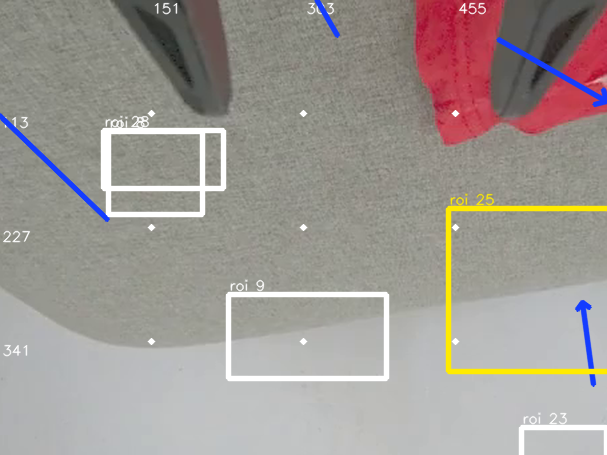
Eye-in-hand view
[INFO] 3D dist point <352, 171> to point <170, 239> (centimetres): 10.8
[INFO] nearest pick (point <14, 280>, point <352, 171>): point <352, 171>
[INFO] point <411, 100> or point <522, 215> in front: point <411, 100>
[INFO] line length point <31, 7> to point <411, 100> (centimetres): 14.1
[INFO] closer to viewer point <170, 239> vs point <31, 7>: point <31, 7>
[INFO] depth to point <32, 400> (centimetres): 63.9
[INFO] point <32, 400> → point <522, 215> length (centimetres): 50.3
